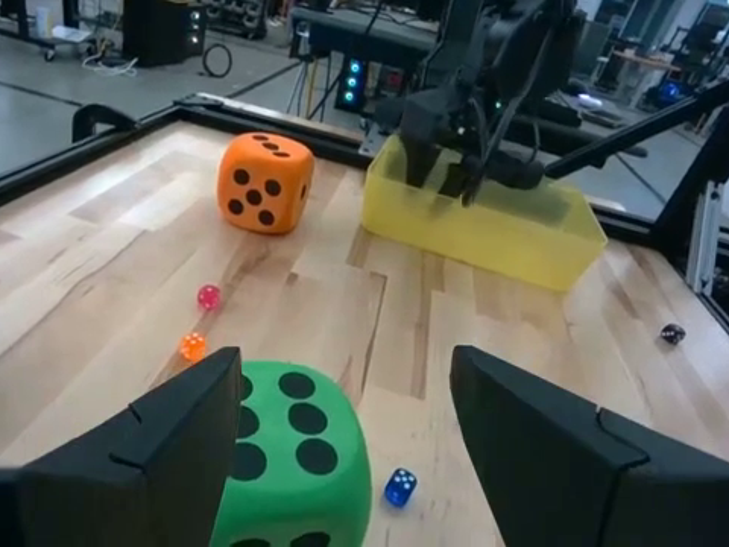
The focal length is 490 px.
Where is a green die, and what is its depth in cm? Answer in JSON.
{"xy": [296, 486], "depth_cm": 18.2}
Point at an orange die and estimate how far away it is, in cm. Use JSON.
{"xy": [266, 161], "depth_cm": 47.1}
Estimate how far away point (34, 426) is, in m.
0.272
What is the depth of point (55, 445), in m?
0.265
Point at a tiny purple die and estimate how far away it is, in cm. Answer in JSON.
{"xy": [401, 483], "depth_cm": 27.3}
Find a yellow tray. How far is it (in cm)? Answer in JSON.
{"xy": [526, 234], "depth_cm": 50.1}
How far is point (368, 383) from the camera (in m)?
0.352
